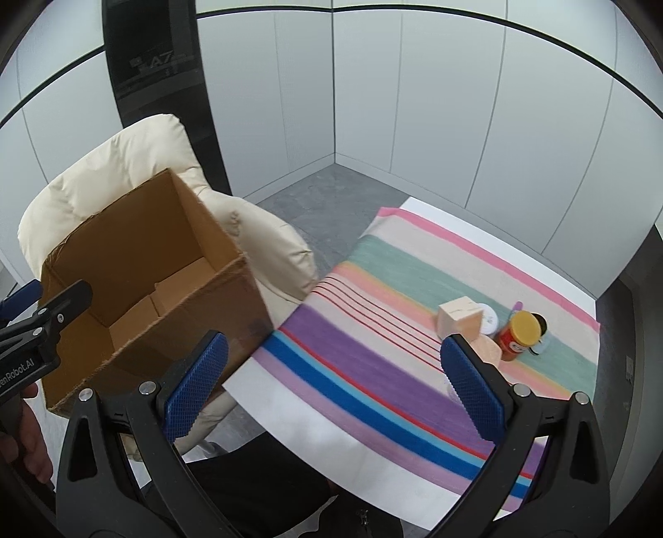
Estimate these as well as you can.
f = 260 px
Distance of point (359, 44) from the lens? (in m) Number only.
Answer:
0.953
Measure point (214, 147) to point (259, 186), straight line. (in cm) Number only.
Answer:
37.2
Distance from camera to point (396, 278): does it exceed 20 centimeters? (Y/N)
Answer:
Y
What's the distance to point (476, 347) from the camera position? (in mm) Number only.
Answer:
307
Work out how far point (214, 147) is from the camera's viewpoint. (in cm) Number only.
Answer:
97.8
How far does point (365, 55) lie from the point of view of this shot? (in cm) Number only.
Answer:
98.7
